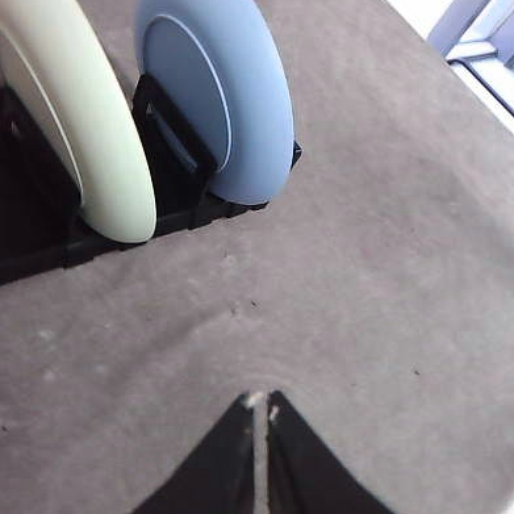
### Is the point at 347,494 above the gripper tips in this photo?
no

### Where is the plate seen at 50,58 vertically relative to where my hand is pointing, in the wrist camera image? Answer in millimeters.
65 mm up

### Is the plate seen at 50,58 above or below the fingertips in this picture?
above

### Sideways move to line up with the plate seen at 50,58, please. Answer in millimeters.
110 mm to the left

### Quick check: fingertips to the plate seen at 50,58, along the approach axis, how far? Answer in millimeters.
approximately 225 mm

